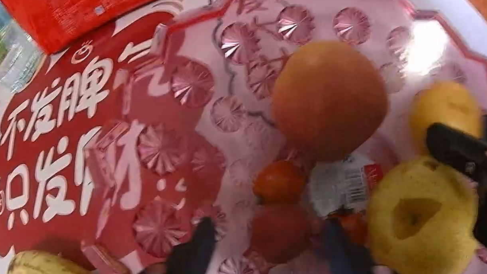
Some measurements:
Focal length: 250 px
<question>Would the claim that the brown round fruit at (280, 229) is smaller than the orange-yellow fruit at (331, 103) be incorrect for the real objects?</question>
<answer>no</answer>
<question>Reading the image from its top edge downward, does the orange-yellow fruit at (331, 103) come before the brown round fruit at (280, 229)?</question>
<answer>yes</answer>
<question>If the orange-yellow fruit at (331, 103) were used as a stand-in for the size of the brown round fruit at (280, 229), would that overestimate or underestimate the size of the brown round fruit at (280, 229)?</question>
<answer>overestimate</answer>
<question>Sliding a ruler held flat across the picture from its bottom edge upward, which of the brown round fruit at (280, 229) or the orange-yellow fruit at (331, 103) does the ruler reach first?</question>
<answer>the brown round fruit</answer>
